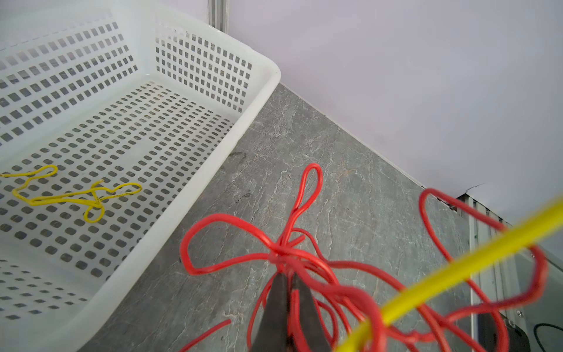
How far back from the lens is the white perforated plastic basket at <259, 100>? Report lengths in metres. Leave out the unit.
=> 0.234
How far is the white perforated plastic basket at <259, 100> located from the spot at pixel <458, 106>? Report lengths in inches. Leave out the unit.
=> 14.7
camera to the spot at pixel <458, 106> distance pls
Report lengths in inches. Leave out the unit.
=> 14.3
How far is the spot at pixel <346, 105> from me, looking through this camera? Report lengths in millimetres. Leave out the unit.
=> 472
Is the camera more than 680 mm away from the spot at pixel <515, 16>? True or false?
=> false
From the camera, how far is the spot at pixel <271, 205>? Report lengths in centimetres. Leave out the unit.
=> 28.7
